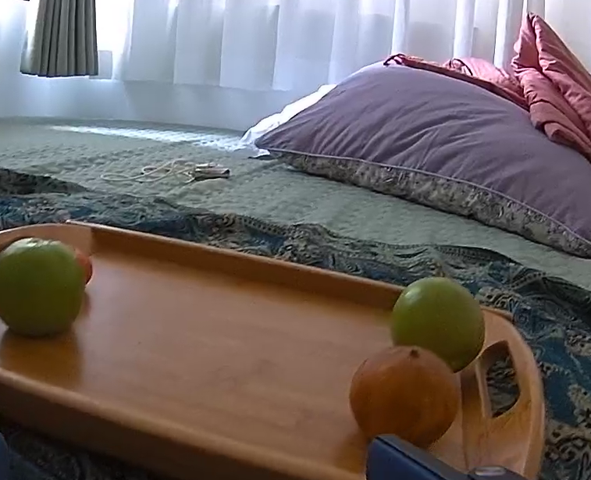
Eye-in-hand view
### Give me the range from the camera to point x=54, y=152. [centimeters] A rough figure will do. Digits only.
104

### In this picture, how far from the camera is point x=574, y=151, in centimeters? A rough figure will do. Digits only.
93

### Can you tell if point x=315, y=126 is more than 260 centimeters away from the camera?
no

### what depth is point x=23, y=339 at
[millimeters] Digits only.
298

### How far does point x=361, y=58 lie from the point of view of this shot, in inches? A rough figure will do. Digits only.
64

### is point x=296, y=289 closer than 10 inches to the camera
no

